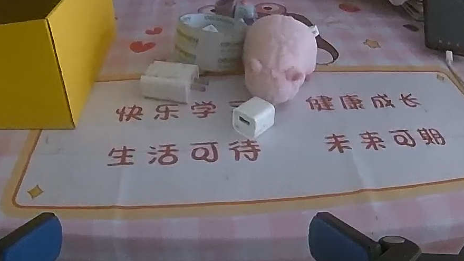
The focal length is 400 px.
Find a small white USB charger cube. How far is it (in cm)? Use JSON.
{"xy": [252, 116], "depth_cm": 34.6}
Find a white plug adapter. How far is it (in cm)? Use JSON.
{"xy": [169, 80], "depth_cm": 39.8}
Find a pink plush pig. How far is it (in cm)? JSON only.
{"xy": [279, 62], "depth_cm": 35.8}
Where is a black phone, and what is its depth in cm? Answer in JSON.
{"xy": [445, 12], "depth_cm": 47.5}
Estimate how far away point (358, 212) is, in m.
0.282
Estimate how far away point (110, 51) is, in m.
0.512
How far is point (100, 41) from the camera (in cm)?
47.3
